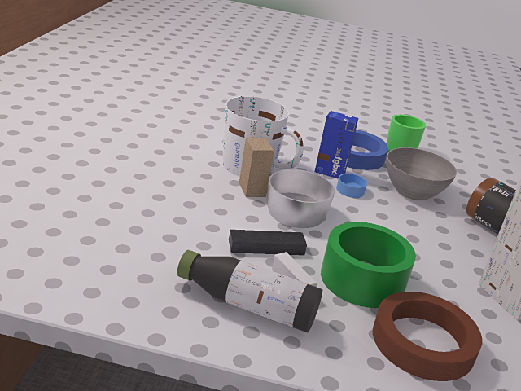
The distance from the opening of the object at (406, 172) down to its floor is 4 cm.
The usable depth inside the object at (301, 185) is 3 cm.
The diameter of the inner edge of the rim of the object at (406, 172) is 10 cm.
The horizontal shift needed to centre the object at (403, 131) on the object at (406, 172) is 13 cm.
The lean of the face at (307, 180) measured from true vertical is 5°.
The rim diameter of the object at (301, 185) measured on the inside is 8 cm.
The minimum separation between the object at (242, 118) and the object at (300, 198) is 3 cm.
